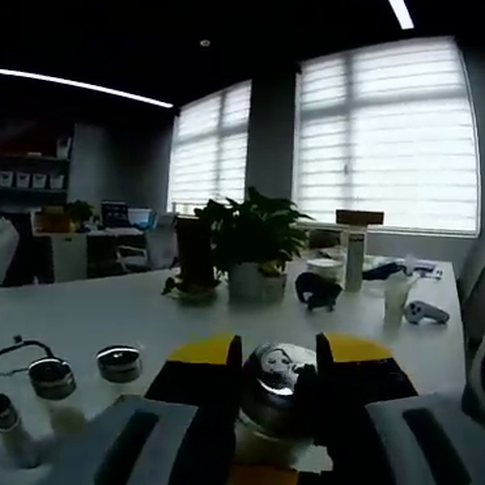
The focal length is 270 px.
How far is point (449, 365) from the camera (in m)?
0.405
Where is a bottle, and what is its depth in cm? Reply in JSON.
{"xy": [118, 361], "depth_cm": 23.3}
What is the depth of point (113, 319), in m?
0.572
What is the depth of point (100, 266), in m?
2.979
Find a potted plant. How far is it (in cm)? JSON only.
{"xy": [254, 233], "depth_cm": 85.2}
